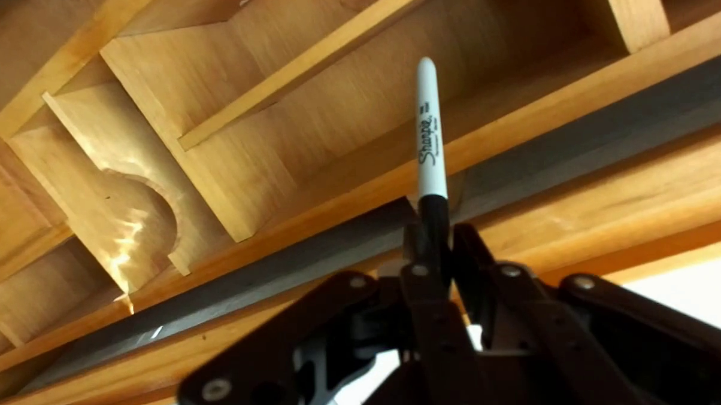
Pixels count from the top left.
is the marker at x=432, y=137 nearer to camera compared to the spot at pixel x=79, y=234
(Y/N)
Y.
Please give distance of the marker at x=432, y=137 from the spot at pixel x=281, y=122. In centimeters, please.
Approx. 25 cm.
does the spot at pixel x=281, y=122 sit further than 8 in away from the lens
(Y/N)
Y.
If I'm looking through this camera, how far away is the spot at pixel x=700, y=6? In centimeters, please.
Approx. 21 cm.
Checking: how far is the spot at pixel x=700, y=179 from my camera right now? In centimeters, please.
Approx. 17 cm.
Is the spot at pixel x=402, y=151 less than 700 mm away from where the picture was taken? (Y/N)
Y.
